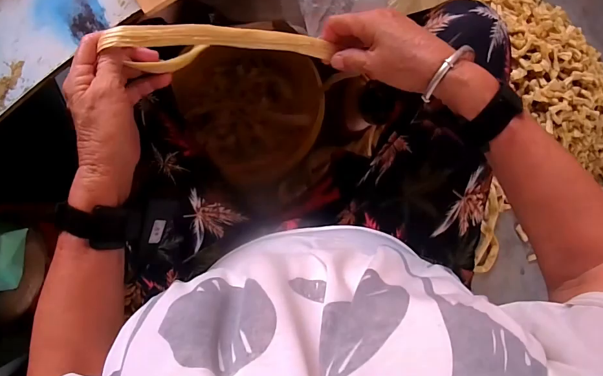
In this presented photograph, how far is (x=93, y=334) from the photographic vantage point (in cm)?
27.0

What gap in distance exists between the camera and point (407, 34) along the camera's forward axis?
301mm

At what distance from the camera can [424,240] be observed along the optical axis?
1.408 feet

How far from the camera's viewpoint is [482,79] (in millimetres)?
284

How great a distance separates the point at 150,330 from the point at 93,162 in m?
0.142

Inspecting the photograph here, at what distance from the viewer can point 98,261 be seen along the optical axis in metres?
0.285

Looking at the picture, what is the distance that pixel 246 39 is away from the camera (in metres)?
0.331

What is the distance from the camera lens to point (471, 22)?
397 mm

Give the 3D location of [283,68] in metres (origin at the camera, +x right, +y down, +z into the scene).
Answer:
(-0.028, -0.209, 0.678)

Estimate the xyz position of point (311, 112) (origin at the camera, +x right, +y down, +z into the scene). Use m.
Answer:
(0.017, -0.116, 0.610)

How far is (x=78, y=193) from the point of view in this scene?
0.282 m

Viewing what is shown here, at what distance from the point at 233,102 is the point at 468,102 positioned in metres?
0.481

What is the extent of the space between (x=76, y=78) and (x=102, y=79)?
0.083ft

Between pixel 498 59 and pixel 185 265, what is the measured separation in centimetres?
42.8

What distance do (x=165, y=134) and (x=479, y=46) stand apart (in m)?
0.392

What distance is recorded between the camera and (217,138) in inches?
26.26

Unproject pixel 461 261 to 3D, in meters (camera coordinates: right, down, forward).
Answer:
(0.187, 0.081, 0.432)
